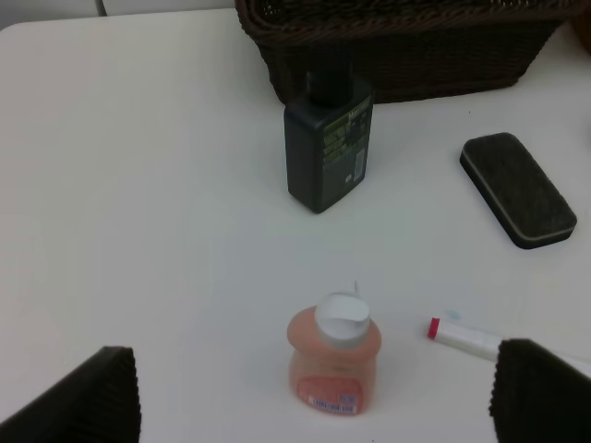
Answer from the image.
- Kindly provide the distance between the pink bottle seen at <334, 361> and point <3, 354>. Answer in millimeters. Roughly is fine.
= 228
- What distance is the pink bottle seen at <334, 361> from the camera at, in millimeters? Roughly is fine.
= 302
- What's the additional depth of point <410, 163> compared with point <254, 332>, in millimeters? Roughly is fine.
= 95
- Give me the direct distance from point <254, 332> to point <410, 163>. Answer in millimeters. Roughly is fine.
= 202
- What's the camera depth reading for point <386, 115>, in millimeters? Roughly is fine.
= 516
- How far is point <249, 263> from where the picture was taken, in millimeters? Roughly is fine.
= 418
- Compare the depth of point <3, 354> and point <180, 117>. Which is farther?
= point <180, 117>
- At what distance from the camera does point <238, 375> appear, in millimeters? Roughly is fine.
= 365
